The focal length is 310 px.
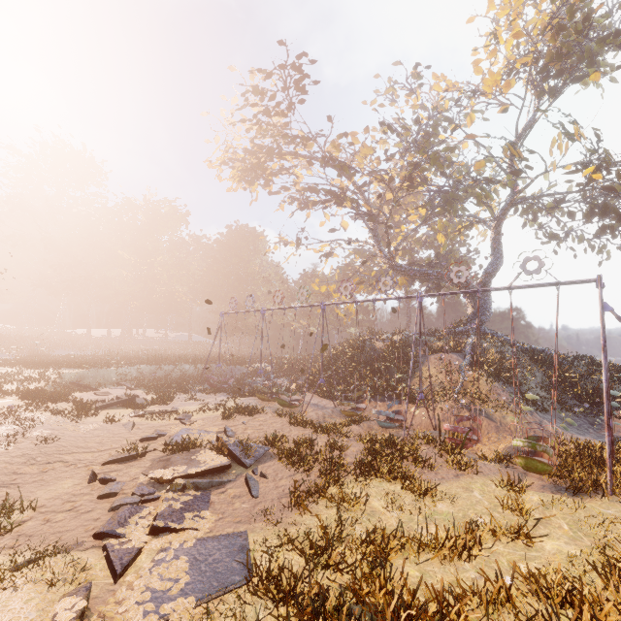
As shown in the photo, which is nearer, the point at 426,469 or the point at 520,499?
the point at 520,499

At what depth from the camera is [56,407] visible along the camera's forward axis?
1530 cm

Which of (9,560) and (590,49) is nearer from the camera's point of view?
(9,560)

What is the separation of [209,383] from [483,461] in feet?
62.3

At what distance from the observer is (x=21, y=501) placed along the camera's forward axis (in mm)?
6625

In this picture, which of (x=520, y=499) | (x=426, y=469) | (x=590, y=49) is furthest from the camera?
(x=590, y=49)

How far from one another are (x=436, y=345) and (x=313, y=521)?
66.0 feet

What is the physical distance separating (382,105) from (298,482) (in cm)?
2123

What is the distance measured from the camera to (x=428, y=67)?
69.4 ft

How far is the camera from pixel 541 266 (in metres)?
10.9

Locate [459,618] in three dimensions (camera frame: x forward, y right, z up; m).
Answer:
(3.77, 1.81, -3.74)

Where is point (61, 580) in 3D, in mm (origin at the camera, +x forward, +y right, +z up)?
(4633, -3713, -4032)

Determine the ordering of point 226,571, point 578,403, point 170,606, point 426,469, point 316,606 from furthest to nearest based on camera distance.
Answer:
point 578,403
point 426,469
point 226,571
point 170,606
point 316,606

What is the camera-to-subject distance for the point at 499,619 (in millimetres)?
4055

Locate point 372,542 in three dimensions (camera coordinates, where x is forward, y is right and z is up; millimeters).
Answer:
(5930, 1177, -4438)

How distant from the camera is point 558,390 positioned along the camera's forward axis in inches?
733

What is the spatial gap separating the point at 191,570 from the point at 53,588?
1.88 meters

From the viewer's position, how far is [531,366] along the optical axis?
2045 cm

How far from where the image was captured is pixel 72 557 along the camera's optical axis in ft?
17.3

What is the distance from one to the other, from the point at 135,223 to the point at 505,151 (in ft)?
232

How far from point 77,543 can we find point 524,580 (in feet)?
24.7

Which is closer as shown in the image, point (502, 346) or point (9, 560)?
point (9, 560)

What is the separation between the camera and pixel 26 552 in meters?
5.54
